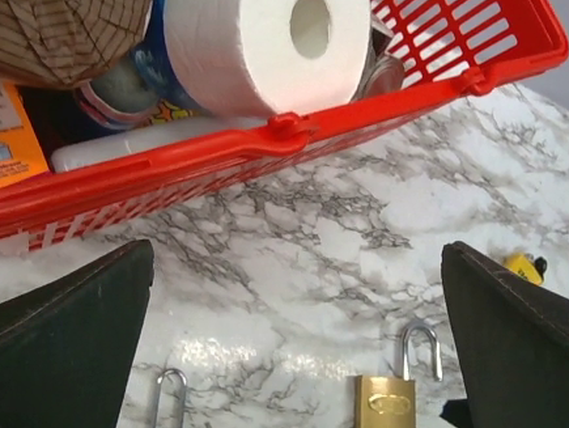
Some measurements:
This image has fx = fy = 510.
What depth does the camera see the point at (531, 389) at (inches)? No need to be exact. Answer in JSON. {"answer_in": 3}
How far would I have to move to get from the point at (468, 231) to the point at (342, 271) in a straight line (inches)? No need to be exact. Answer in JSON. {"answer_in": 8}
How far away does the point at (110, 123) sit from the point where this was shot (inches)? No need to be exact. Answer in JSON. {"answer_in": 13}
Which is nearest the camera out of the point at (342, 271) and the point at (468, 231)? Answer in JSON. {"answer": "point at (342, 271)"}
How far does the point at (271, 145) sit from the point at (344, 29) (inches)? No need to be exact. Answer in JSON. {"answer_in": 4}
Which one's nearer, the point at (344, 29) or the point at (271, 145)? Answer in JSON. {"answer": "point at (271, 145)"}
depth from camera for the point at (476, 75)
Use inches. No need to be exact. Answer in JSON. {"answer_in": 12}
